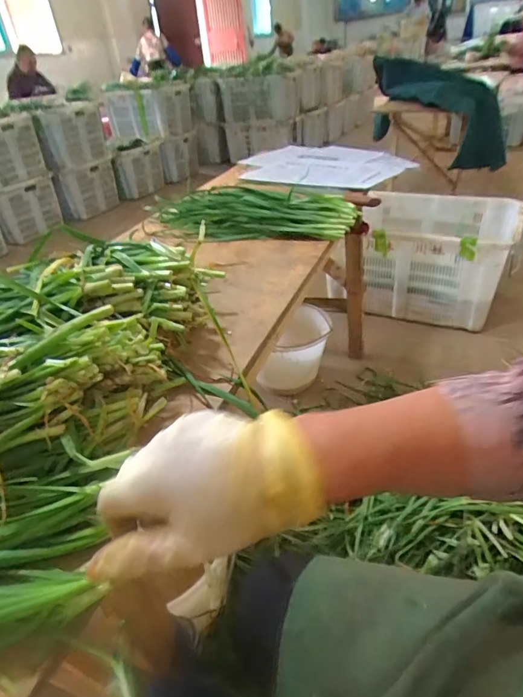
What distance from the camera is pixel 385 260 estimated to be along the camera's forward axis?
1.743 m

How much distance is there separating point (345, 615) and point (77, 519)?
253 mm

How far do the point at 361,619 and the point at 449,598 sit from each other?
0.082 m

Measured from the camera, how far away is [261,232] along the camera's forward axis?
881 millimetres

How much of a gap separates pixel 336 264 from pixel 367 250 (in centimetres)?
40.1

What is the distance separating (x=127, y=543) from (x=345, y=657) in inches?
10.12

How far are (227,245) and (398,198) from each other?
4.483ft

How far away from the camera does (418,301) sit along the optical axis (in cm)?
177.4

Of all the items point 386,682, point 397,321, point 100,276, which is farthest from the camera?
point 397,321

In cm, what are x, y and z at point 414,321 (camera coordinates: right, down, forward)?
(64.8, -11.4, 184.3)

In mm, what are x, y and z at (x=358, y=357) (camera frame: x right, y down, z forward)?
(361, 35, 1623)

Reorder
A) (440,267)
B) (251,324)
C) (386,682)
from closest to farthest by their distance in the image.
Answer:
(386,682)
(251,324)
(440,267)

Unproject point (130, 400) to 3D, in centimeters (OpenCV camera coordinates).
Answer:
(-11.9, 4.7, 39.5)

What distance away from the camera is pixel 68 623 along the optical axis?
11.38 inches

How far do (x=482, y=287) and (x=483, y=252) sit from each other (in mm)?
264

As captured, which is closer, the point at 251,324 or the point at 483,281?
the point at 251,324

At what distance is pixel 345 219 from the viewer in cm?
88.2

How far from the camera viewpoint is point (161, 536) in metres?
0.239

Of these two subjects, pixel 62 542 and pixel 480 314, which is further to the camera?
pixel 480 314

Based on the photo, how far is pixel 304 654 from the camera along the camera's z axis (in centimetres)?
39.0

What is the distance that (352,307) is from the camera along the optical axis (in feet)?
4.883

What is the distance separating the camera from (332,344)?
1556mm
